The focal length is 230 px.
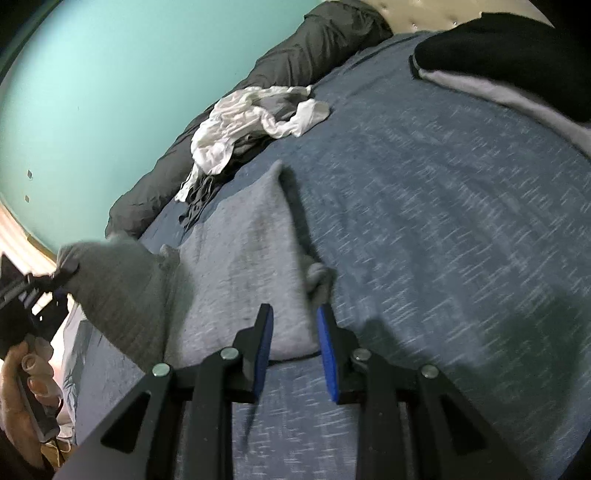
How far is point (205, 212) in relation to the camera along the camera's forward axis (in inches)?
20.20

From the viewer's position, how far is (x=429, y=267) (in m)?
0.134

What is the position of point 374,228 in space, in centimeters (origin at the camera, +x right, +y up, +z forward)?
(6.9, 2.2, 18.9)

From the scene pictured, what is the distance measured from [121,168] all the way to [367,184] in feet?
4.751

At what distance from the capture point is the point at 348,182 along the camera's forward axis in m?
0.247

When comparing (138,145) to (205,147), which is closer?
(205,147)

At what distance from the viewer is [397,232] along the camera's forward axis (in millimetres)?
168

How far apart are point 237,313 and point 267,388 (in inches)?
2.78

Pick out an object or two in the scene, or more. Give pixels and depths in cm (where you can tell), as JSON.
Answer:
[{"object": "crumpled white garment", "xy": [236, 125], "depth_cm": 50.2}, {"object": "folded black garment", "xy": [509, 41]}]

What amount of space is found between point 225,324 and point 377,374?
0.501 ft

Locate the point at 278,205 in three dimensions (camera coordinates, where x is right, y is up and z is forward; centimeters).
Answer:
(-1.8, 5.4, 26.0)

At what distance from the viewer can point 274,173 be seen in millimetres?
309

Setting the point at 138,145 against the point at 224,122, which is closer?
the point at 224,122

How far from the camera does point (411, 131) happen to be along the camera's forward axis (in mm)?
219

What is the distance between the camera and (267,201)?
27.0 centimetres

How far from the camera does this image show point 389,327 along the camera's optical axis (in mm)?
133

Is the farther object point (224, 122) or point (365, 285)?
point (224, 122)

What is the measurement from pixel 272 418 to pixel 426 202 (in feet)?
0.698
